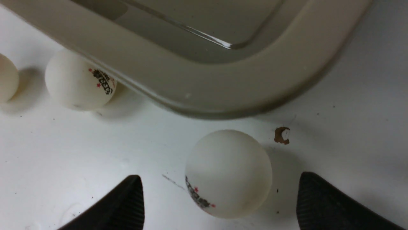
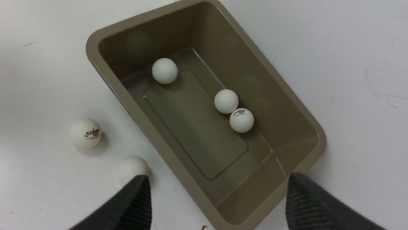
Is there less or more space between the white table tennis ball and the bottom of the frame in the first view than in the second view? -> less
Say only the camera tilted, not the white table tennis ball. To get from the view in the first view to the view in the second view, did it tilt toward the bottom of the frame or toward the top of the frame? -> toward the bottom of the frame
